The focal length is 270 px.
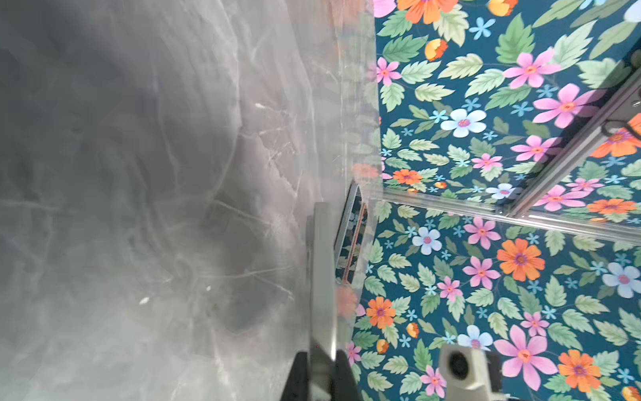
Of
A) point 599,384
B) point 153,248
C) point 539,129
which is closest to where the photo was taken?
point 153,248

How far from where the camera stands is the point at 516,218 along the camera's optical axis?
2.575 ft

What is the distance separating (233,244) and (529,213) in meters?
0.91

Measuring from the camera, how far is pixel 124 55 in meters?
0.09

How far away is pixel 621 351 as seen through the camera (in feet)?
2.06

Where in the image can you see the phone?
(323, 278)

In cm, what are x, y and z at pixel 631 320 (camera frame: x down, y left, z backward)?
(28.4, -78.8, -64.6)

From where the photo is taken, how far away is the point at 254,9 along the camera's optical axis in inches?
6.03

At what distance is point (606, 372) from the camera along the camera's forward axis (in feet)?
2.03

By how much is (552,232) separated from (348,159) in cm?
75.9

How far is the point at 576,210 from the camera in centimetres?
70.6

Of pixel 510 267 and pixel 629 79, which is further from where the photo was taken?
pixel 510 267

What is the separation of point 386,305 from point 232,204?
758 mm

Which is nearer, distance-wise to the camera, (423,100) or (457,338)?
(423,100)

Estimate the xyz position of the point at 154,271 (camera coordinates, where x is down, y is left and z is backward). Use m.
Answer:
(0.029, 0.072, -0.116)

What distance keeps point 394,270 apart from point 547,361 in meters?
0.43

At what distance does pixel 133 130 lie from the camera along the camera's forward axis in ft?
0.33

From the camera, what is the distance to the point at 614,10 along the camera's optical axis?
346 mm

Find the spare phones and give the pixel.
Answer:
(351, 237)
